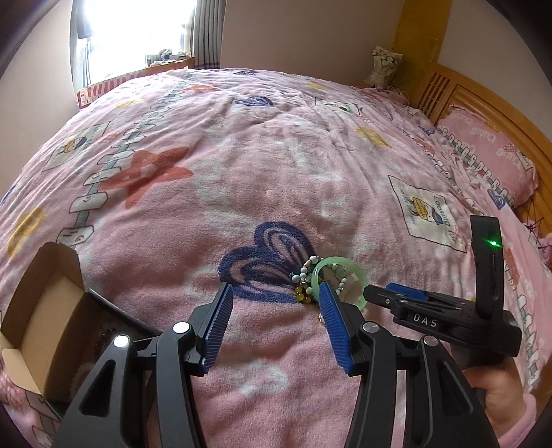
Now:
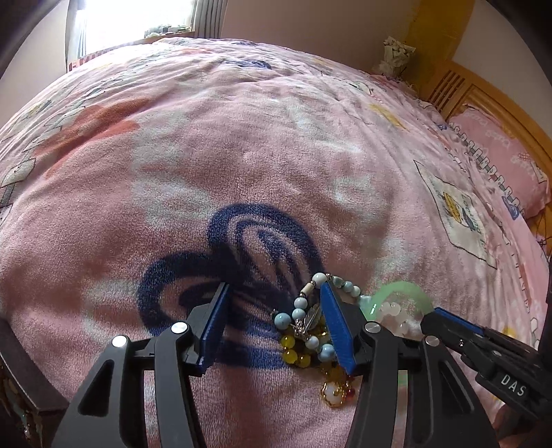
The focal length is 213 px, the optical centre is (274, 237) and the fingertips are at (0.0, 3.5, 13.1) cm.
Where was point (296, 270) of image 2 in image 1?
[300, 254]
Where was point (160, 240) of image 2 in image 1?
[229, 242]
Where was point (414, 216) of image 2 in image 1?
[377, 219]
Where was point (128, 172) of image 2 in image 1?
[198, 206]
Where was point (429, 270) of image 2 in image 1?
[386, 252]
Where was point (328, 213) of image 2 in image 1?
[317, 223]
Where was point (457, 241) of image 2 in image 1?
[417, 233]
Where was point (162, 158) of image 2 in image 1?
[218, 197]
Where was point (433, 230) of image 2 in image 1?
[392, 227]
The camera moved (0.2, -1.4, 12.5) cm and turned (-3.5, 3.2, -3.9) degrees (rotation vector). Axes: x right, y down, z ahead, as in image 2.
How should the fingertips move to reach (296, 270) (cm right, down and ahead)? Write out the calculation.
Same point in image 1: (300, 254)
Lens distortion: small
Corrected for the turn = (300, 254) rotated by (3.5, -3.2, 3.9) degrees = (287, 242)
Parallax in y = 242 - 270 = -28 px
Pixels from centre = 242 - 237 = 5 px
Depth = (focal length · move down - pixels from centre · move ahead) / parallax = (213 · (-1.4) - 5 · 12.5) / (-28) = (-298.2 - 62.5) / (-28) = -360.7 / (-28) = 12.9 cm
Right of the camera = (x - centre x) · depth / focal length = (296 - 274) · 12.9 / 213 = 1.3 cm
Down from the camera = (y - centre y) · depth / focal length = (270 - 237) · 12.9 / 213 = 2.0 cm
From the fingertips = (right, down, depth) - fingertips = (1.3, 2.0, 12.9) - (0.0, 3.5, 13.1) = (1.3, -1.5, -0.2) cm
Would the fingertips close on that exact spot? maybe
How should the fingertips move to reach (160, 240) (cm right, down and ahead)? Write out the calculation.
Same point in image 1: (229, 242)
Lens distortion: too large to triangulate
Depth by eye ≈ 11.2 cm
Right of the camera ≈ -6.7 cm
Down from the camera ≈ 0.2 cm
From the fingertips = (right, down, depth) - fingertips = (-6.7, 0.2, 11.2) - (0.0, 3.5, 13.1) = (-6.7, -3.3, -1.9) cm
Would the fingertips close on that exact spot? no
